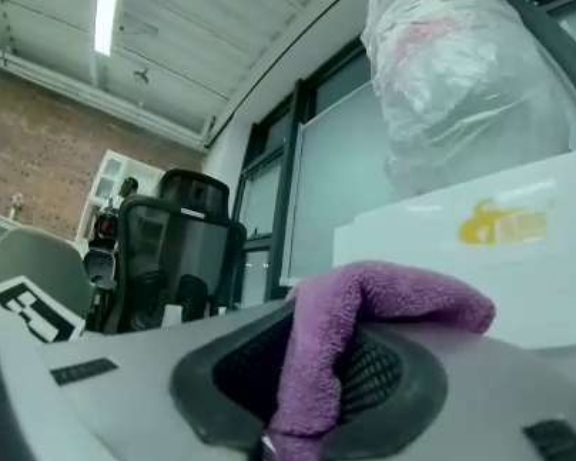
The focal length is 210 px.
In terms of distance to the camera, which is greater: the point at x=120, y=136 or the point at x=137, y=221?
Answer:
The point at x=120, y=136 is deeper.
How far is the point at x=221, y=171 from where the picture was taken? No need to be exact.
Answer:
Maybe 2.2 m.
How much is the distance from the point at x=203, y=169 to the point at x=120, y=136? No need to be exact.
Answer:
approx 1.3 m
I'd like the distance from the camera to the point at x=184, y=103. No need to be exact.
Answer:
About 2.5 m.
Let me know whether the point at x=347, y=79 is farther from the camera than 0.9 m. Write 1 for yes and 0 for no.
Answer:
1
